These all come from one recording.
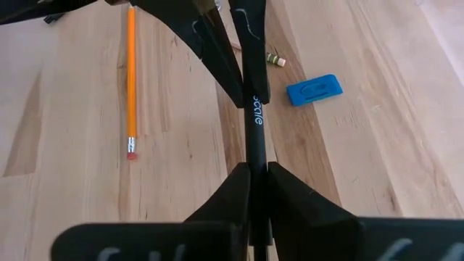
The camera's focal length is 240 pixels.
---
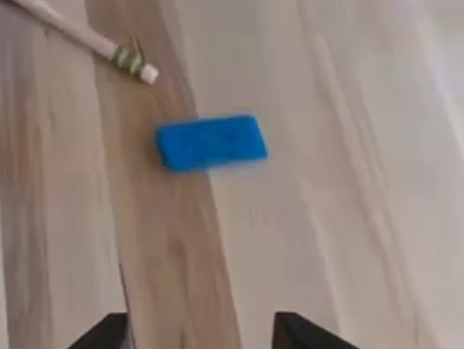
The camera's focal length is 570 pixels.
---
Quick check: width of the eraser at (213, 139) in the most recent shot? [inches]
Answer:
0.9 in.
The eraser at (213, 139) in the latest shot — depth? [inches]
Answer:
9.5 in.
